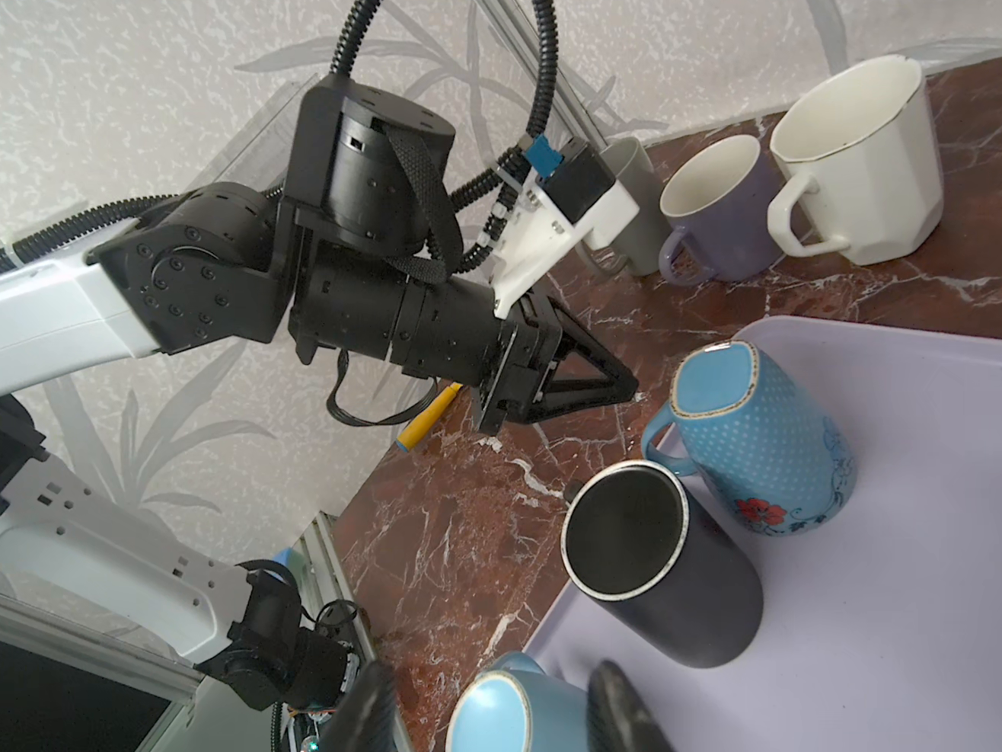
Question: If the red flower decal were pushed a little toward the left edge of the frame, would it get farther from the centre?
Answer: no

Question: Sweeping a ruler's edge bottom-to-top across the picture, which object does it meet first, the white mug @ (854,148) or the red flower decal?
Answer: the red flower decal

